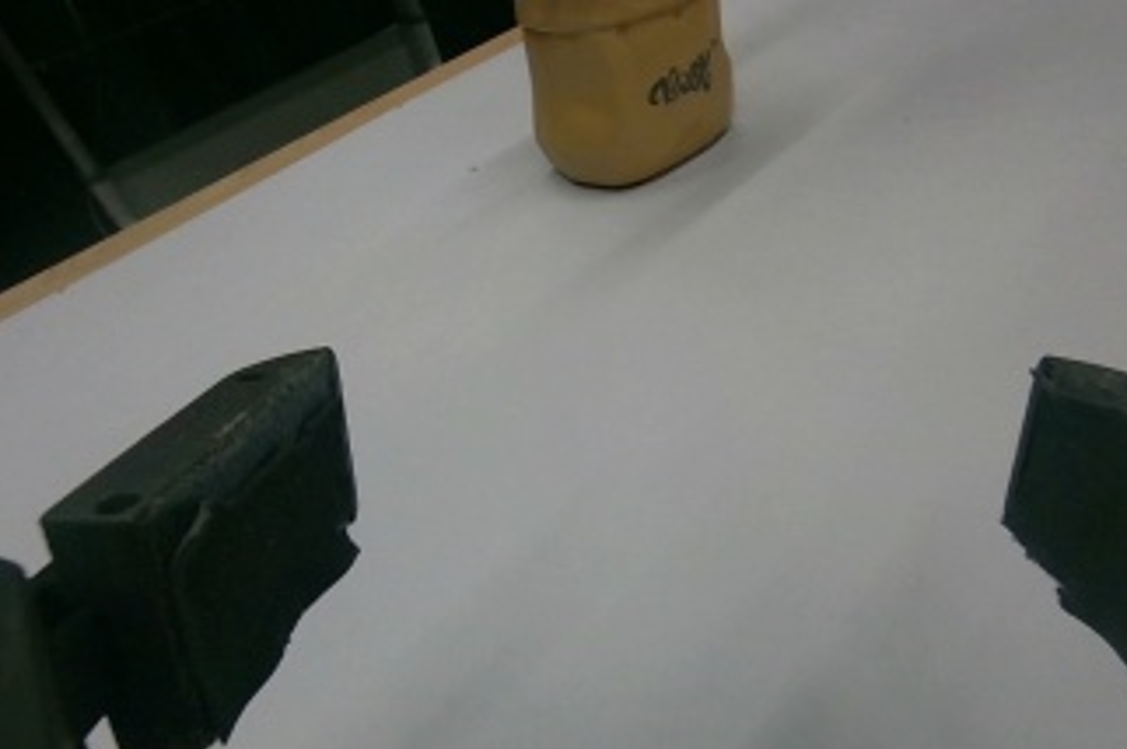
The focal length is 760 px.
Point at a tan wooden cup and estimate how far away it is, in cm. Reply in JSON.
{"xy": [631, 85], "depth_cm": 27.7}
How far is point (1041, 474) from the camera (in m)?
0.091
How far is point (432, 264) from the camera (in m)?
0.294
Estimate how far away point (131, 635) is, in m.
0.066
